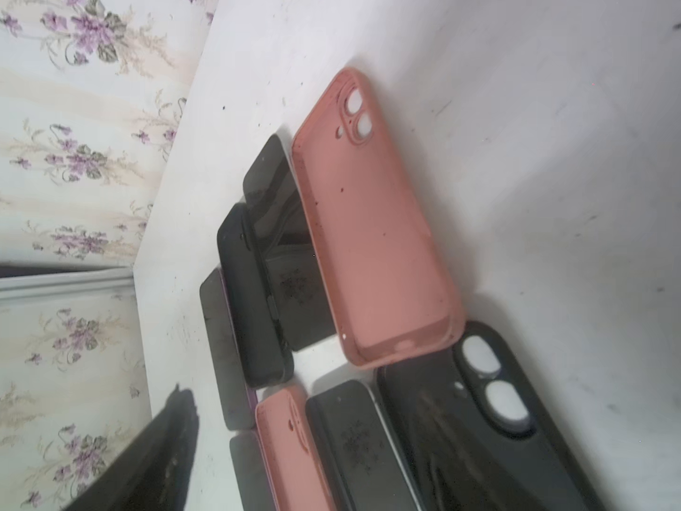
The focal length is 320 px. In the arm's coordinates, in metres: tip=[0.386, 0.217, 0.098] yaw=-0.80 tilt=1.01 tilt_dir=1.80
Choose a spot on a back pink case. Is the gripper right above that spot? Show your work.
Back pink case: at (372, 219)
Spot straight below the gripper: (436, 346)
Error right in the picture: about -0.047 m
Error up in the picture: about 0.052 m
Picture right, in the arm's axes = (cos(yaw), sin(yaw)) = (cos(-0.80), sin(-0.80)) = (0.697, -0.717)
Picture up, in the arm's axes = (-sin(yaw), cos(yaw)) = (0.717, 0.697)
Move = error right * picture right + error up * picture up = -0.047 * (0.697, -0.717) + 0.052 * (0.717, 0.697) = (0.005, 0.070) m
New position = tip + move = (0.386, 0.217) + (0.005, 0.070) = (0.391, 0.287) m
Length of the move = sqrt(0.005^2 + 0.070^2) = 0.070 m
Lined up (within 0.02 m)? 0.070 >= 0.02, so no
